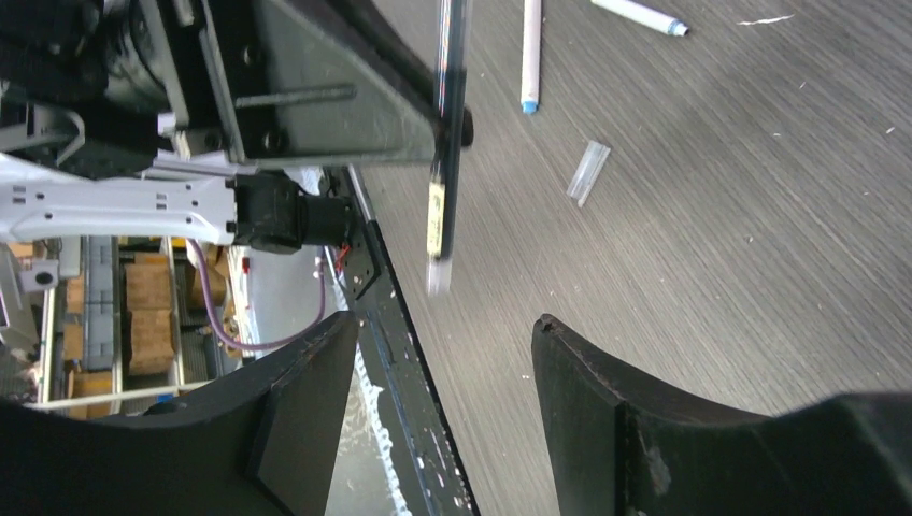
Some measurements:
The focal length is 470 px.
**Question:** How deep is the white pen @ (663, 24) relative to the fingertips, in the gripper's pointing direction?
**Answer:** 0.205 meters forward.

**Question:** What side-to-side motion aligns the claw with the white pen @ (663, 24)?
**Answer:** Close to 0.131 meters right.

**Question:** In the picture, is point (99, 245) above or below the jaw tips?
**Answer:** Point (99, 245) appears above the jaw tips in the picture.

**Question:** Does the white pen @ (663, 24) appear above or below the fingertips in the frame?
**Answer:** In the frame, the white pen @ (663, 24) is above the fingertips.

